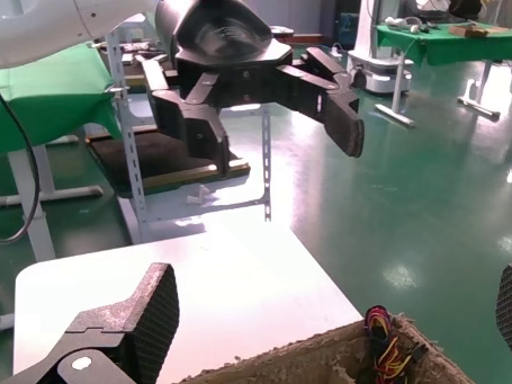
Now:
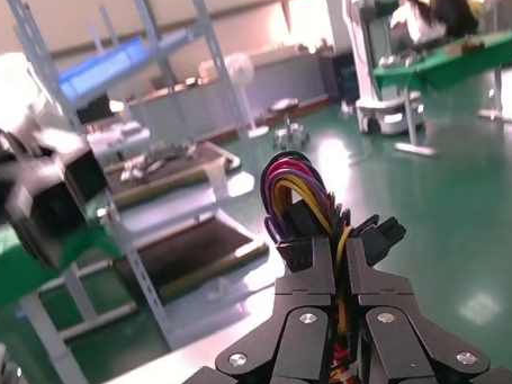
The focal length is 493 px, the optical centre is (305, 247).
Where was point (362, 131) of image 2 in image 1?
[349, 81]
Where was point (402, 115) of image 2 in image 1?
[391, 77]
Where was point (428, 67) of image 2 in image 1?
[431, 39]
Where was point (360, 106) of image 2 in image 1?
[353, 56]
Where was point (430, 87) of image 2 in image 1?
[425, 59]
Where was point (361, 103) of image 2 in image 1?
[355, 53]
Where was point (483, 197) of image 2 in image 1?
[443, 177]
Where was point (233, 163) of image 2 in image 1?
hidden
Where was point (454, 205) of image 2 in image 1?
[416, 177]
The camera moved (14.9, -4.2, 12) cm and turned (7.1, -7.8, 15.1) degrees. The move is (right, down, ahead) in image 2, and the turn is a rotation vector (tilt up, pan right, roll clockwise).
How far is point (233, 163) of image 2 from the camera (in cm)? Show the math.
Match in image 1: hidden, so can't triangulate
Depth by eye ≈ 187.1 cm
